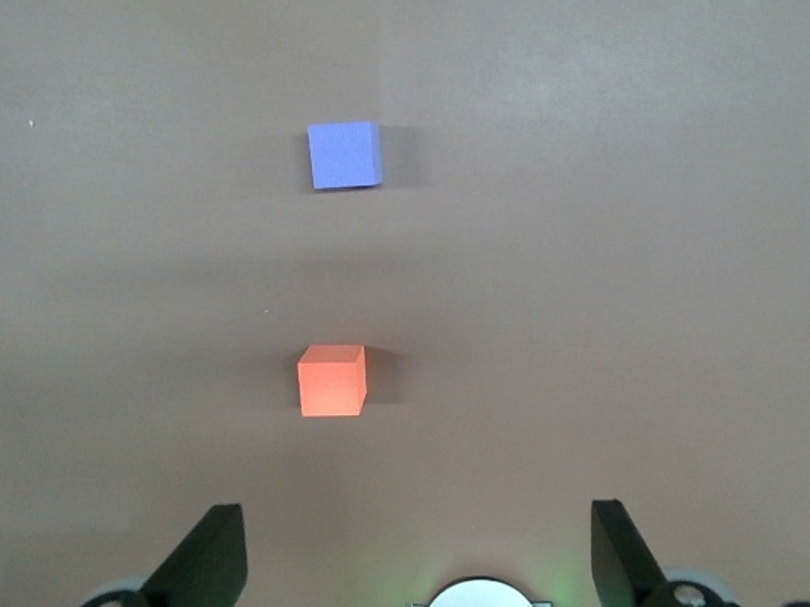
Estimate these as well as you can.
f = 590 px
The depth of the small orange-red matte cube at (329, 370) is 0.61 m.
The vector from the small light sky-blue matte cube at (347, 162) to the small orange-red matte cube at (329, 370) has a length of 0.21 m.
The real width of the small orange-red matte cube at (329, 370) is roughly 0.07 m.
